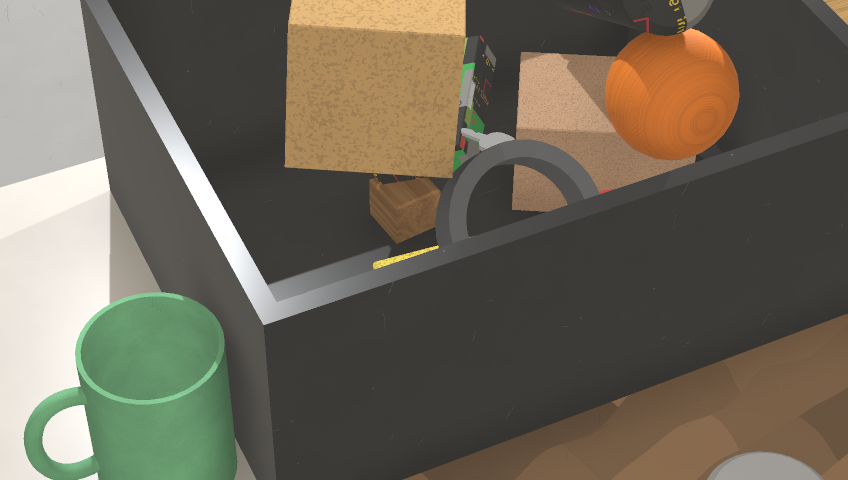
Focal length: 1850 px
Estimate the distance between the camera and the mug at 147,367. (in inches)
41.7 inches

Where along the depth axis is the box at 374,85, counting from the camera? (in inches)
40.3 inches

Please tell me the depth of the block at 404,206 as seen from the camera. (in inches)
46.1 inches

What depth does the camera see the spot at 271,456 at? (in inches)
39.4 inches

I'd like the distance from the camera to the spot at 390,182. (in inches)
46.4 inches

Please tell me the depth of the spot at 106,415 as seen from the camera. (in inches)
38.7 inches

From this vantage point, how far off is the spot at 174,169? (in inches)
39.6 inches

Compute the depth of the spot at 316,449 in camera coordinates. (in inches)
39.6 inches

